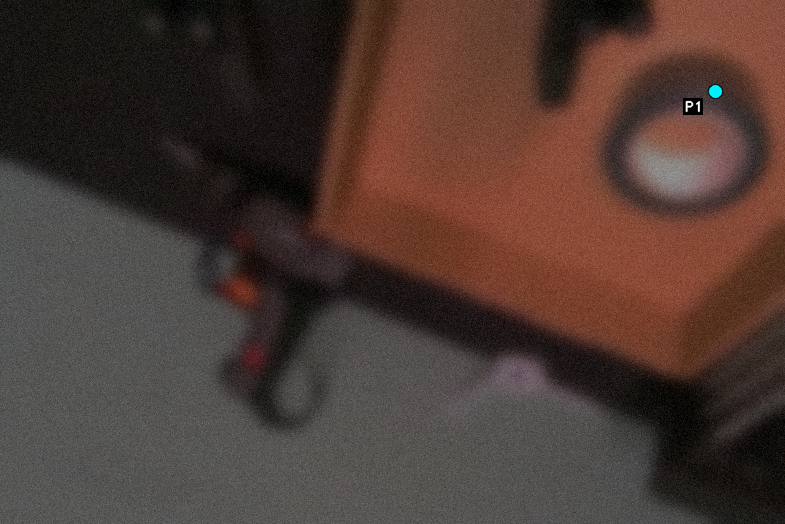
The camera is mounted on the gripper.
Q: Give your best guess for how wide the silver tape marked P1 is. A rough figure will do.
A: 2 inches
